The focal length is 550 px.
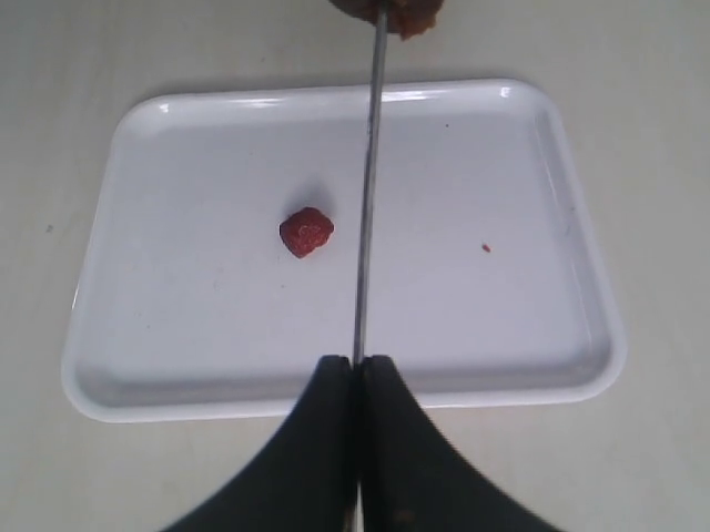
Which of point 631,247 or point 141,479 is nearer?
point 141,479

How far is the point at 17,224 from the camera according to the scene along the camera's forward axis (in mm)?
311

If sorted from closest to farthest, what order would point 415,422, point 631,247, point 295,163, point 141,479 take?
point 415,422 < point 141,479 < point 631,247 < point 295,163

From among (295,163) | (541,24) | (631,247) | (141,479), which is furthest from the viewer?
(541,24)

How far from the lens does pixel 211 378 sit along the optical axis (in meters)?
0.260

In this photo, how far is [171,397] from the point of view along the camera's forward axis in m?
0.255

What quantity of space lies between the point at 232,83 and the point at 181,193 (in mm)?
92

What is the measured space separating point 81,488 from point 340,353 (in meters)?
0.126

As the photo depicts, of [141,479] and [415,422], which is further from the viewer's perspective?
[141,479]

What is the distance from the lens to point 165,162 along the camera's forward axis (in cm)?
32.6

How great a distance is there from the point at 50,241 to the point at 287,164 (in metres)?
0.137

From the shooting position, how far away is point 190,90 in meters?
0.358

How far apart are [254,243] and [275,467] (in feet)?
0.745

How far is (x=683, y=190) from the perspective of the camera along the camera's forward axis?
310 mm

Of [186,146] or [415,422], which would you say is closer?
[415,422]

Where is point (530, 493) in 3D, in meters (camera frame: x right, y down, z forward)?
(0.075, 0.105, 0.232)

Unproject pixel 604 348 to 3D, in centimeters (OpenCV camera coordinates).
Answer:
(11.7, 4.9, 25.7)

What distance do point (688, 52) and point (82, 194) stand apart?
1.294 ft

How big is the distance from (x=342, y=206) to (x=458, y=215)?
6.5cm

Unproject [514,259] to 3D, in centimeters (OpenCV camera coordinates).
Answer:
(8.4, 0.8, 28.7)

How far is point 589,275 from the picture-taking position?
27.6cm

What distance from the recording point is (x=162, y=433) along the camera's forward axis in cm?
25.0

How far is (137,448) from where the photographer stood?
0.247 meters
